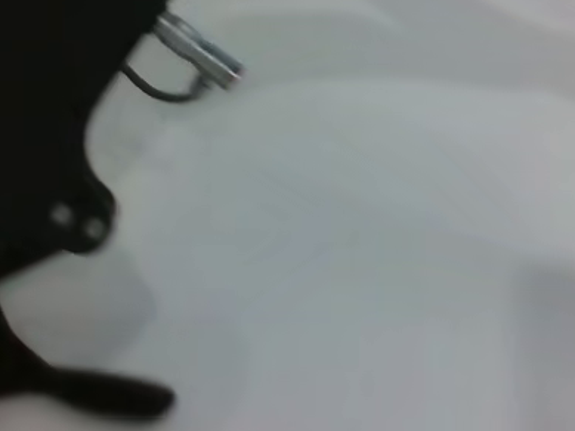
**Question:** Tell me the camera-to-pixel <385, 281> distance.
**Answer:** 14.9 inches

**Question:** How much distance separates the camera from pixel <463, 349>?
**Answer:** 14.3 inches

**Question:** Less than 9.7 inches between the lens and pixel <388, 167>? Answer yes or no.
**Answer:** no

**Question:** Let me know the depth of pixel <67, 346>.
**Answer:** 12.2 inches

